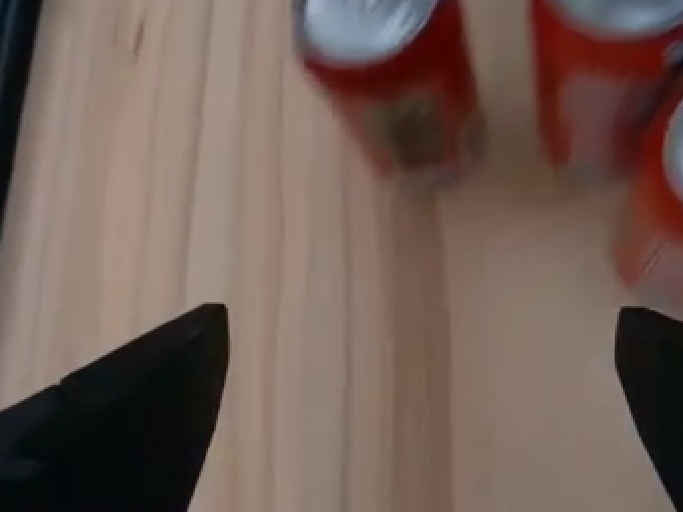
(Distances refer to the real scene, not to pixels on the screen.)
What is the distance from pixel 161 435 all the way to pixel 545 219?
253 millimetres

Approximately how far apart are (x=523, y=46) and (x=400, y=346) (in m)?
0.166

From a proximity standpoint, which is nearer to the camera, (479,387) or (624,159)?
(624,159)

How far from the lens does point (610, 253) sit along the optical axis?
0.289m

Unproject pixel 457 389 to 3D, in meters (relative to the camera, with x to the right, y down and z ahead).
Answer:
(0.054, 0.062, 0.297)

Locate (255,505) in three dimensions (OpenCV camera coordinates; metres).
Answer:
(-0.041, 0.119, 0.316)

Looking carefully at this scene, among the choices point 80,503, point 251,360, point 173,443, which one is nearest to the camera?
point 80,503

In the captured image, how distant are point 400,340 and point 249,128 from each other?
0.150 metres

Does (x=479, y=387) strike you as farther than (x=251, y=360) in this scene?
No

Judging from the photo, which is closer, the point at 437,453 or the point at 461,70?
the point at 461,70

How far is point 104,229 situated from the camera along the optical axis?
15.01 inches

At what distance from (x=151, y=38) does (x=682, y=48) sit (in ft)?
1.050

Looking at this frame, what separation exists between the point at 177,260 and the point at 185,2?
0.168 meters

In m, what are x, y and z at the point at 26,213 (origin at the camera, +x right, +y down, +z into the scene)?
(-0.193, -0.027, 0.402)

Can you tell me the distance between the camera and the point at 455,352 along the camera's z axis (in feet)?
0.988

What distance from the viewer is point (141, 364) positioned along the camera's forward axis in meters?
0.082

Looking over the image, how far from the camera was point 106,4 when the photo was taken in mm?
424

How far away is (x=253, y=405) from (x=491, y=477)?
120mm

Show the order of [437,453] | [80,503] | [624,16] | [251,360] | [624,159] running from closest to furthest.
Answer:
[80,503] → [624,16] → [624,159] → [437,453] → [251,360]

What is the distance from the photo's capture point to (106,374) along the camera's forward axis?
0.079 metres

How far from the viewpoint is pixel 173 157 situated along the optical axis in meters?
0.377

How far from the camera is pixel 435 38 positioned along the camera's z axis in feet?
0.696

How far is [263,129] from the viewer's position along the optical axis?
1.191 ft
